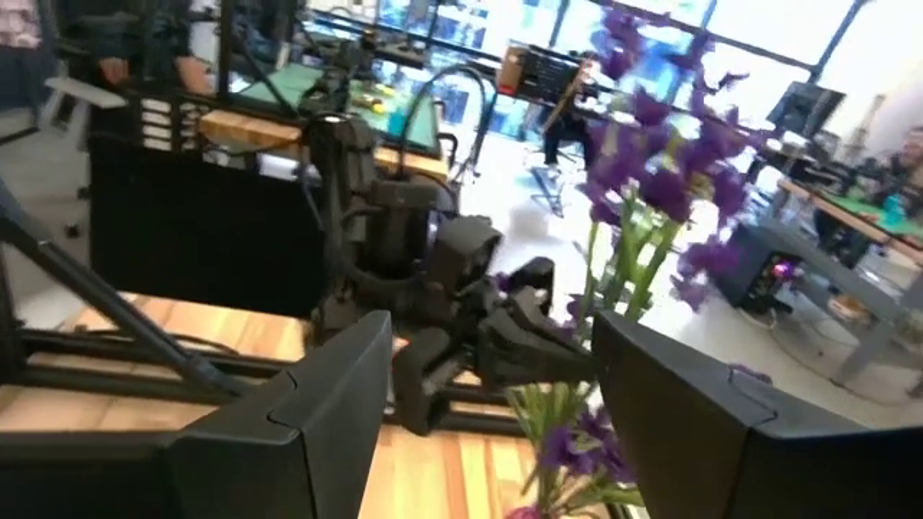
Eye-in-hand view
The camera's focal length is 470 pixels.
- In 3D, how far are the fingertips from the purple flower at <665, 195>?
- 161 mm
